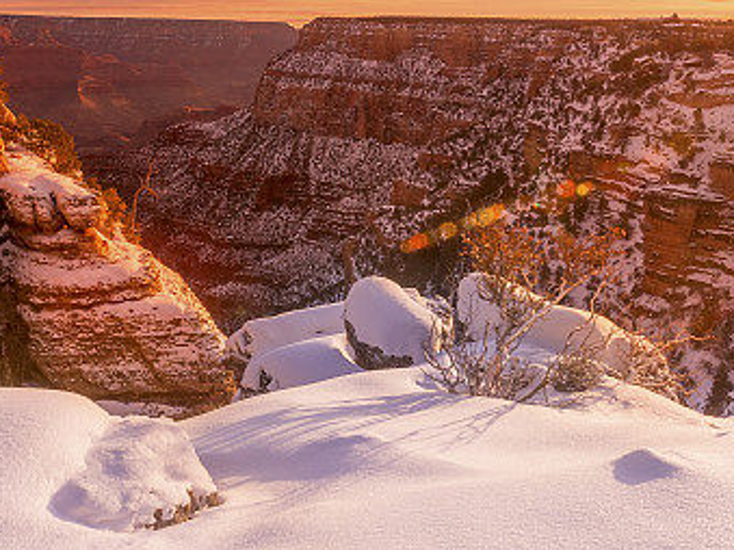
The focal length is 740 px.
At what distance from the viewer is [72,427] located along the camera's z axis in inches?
239

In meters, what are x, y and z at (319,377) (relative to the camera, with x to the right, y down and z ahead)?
(-0.89, 1.92, 14.02)

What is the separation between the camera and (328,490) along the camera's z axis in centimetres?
548

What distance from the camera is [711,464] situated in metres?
4.89

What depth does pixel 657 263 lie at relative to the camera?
3164 cm

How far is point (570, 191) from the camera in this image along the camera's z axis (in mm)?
37603

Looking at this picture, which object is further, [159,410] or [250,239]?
[250,239]

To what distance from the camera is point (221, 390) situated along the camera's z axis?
1694cm

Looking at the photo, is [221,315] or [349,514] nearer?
[349,514]

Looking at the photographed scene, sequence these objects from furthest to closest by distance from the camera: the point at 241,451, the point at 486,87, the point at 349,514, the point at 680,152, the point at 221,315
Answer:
the point at 486,87, the point at 221,315, the point at 680,152, the point at 241,451, the point at 349,514

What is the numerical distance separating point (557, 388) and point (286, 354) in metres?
7.20

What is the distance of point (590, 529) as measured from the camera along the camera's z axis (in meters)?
4.13

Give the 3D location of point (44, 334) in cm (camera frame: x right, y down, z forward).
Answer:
(-682, 125, 1593)

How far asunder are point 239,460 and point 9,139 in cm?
1647

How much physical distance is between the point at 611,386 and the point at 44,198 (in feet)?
41.3

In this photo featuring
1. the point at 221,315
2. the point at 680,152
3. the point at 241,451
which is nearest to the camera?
the point at 241,451

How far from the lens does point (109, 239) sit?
17.2 metres

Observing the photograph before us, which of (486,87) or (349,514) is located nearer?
(349,514)

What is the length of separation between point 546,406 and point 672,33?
41.7 metres

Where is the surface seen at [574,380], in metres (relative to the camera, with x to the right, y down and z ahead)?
(2.65, 1.33, 9.39)

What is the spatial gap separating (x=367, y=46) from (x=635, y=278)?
34.9 m

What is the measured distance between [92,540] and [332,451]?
219cm

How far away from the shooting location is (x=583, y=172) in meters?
36.9
